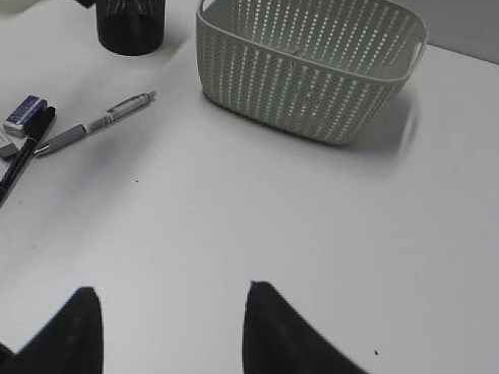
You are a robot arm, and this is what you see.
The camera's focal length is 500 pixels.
If the black pen @ 42,122 rolls and bumps the blue-grey pen @ 141,101, does the blue-grey pen @ 141,101 get pushed left or right as the camera sees it? Answer: right
Interpolating halfway from the blue-grey pen @ 141,101 toward the black pen @ 42,122, is the new point to the left or right of where you started? Answer: left
